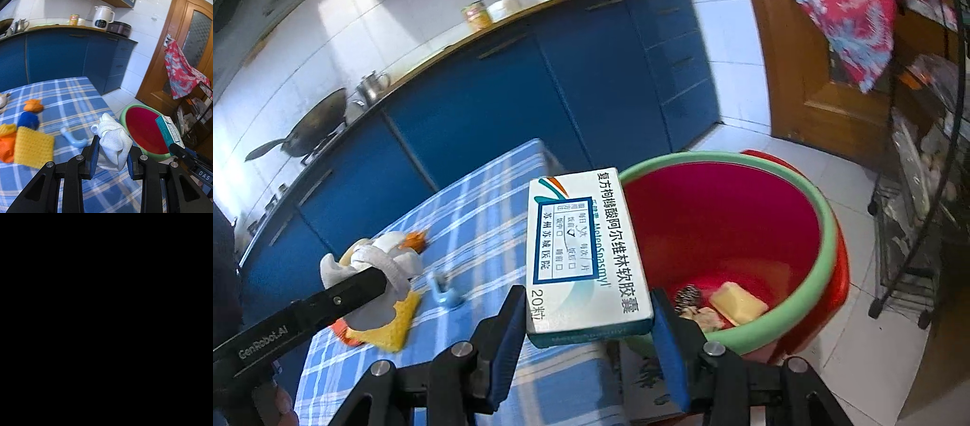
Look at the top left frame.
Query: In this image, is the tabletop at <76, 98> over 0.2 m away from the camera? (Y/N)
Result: Y
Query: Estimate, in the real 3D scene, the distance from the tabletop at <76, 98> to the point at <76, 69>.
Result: 0.542 m
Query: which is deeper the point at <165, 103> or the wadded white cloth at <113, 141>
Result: The point at <165, 103>
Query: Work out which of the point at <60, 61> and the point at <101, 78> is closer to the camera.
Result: The point at <60, 61>
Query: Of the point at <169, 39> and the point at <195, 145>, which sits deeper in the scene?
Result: The point at <169, 39>
